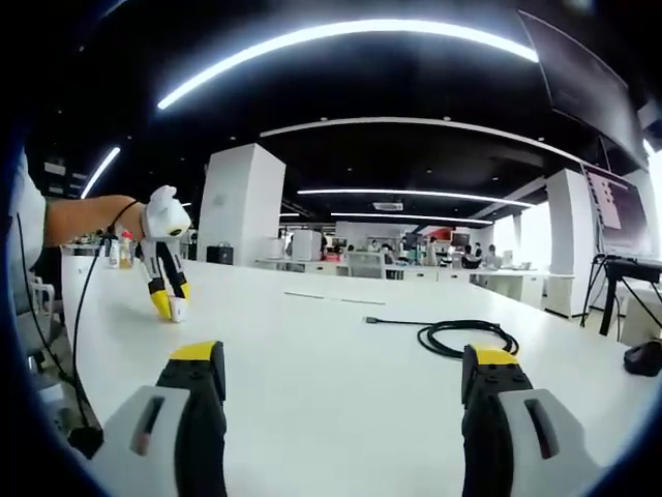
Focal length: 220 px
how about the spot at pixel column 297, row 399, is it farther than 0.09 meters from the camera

yes

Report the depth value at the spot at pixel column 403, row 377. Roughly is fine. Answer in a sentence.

The estimated depth of the spot at pixel column 403, row 377 from the camera is 0.20 meters.

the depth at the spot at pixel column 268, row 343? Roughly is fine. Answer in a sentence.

The depth of the spot at pixel column 268, row 343 is 0.27 meters.

